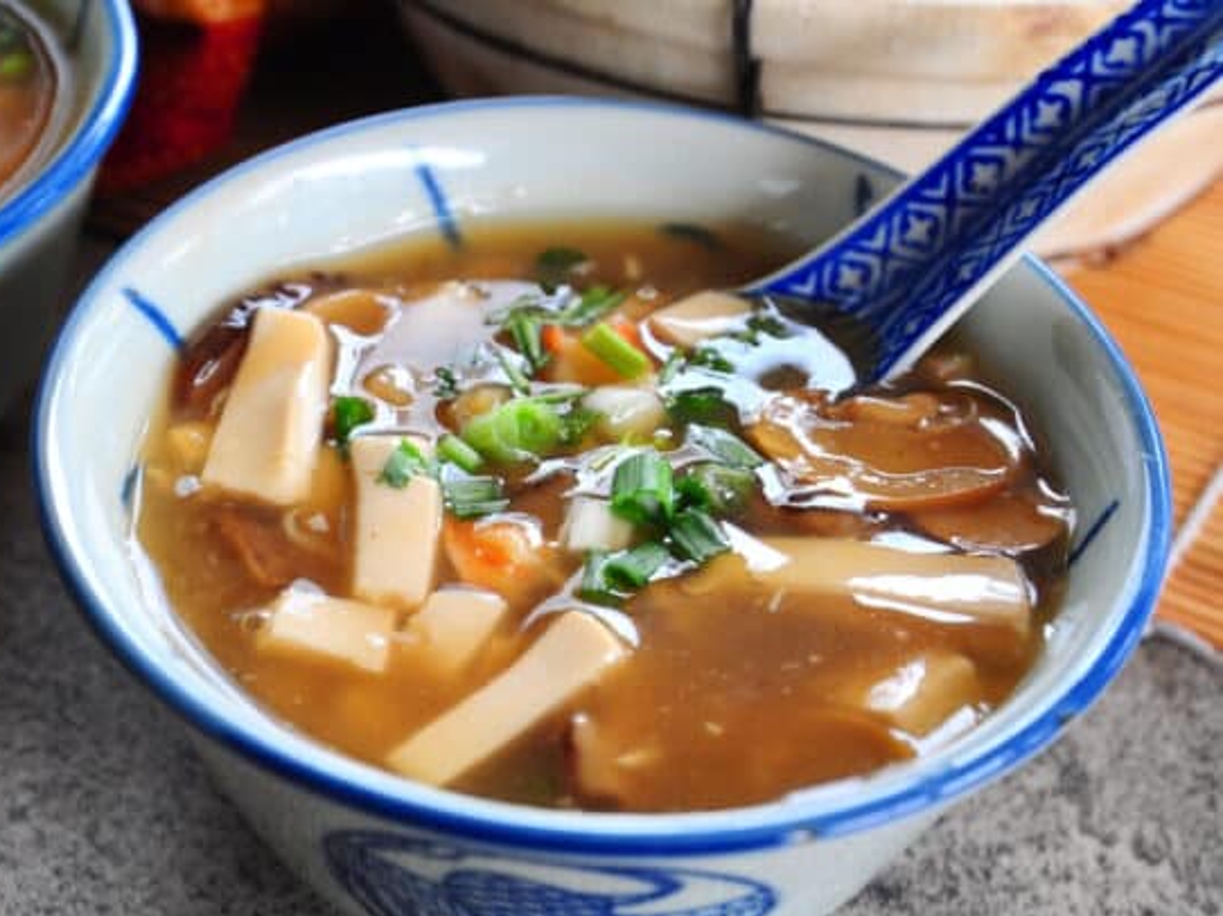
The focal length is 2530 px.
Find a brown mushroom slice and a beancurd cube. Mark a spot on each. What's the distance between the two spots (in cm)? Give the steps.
Brown mushroom slice: pixel (890, 447), depth: about 28.2 cm
Beancurd cube: pixel (513, 700), depth: about 25.5 cm
Offset across the image: about 5.0 cm
Depth offset = 28.2 - 25.5 = 2.7 cm
Total distance = sqrt(offset across the image^2 + depth offset^2) = sqrt(5.0^2 + 2.7^2) = 5.7 cm
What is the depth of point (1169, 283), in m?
0.346
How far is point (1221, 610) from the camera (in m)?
0.303
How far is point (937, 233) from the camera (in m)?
0.292
